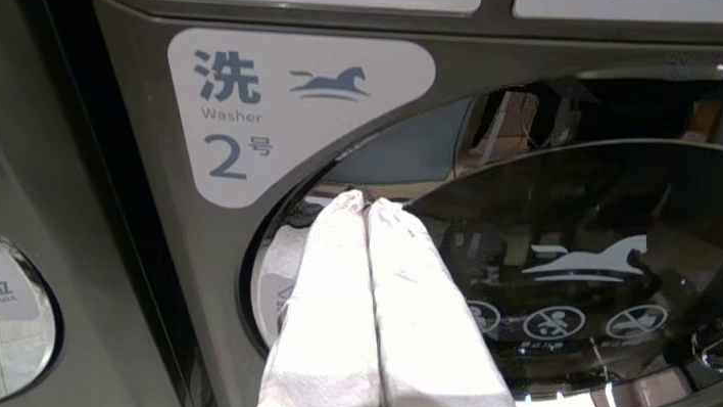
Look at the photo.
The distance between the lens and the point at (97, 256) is 572 mm.
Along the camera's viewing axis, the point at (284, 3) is 348 mm out.
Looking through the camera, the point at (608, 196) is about 484 mm away.
